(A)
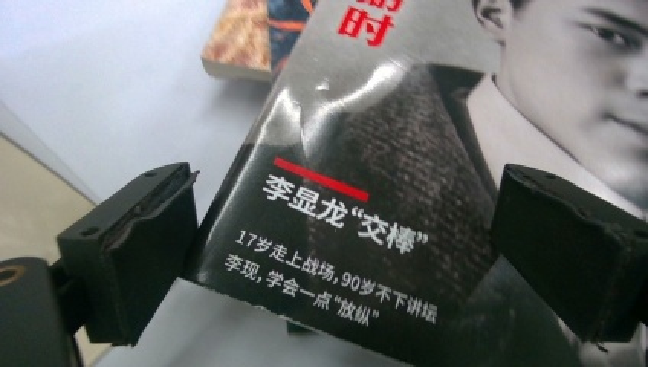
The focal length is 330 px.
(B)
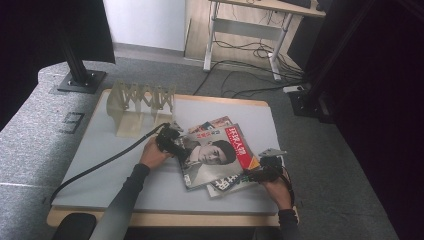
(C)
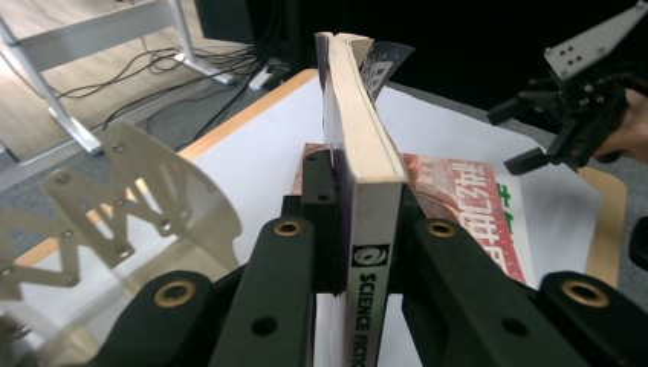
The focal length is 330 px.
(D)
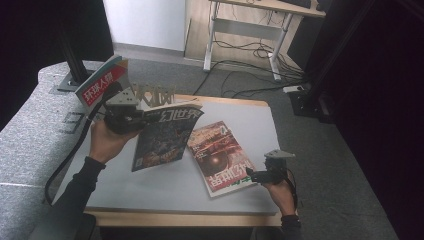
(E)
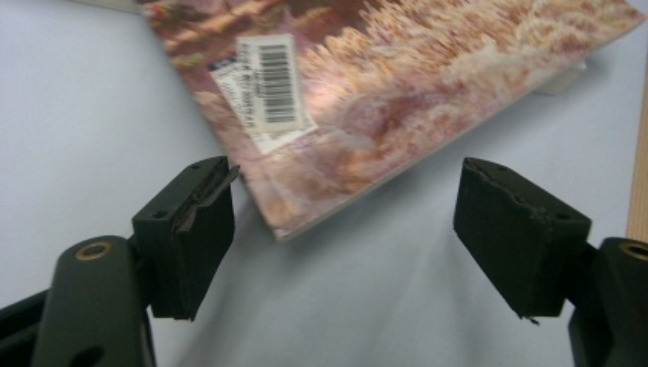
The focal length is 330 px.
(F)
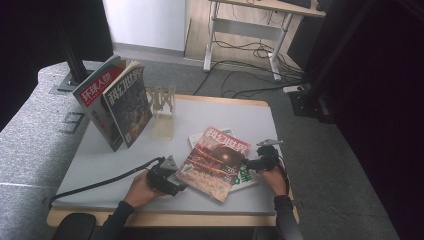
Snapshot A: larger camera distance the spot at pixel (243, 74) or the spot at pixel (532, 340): the spot at pixel (243, 74)
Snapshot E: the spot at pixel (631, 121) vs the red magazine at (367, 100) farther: the spot at pixel (631, 121)
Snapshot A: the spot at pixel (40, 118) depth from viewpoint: 0.13 m
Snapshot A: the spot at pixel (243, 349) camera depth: 0.10 m
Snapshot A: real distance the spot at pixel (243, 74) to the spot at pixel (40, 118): 0.09 m
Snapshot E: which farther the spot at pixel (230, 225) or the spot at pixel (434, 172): the spot at pixel (434, 172)
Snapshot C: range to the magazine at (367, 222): 0.06 m
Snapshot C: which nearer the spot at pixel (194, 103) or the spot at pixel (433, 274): the spot at pixel (433, 274)
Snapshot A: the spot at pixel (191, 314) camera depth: 0.11 m
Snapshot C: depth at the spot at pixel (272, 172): 0.48 m
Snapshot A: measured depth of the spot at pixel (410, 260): 0.09 m
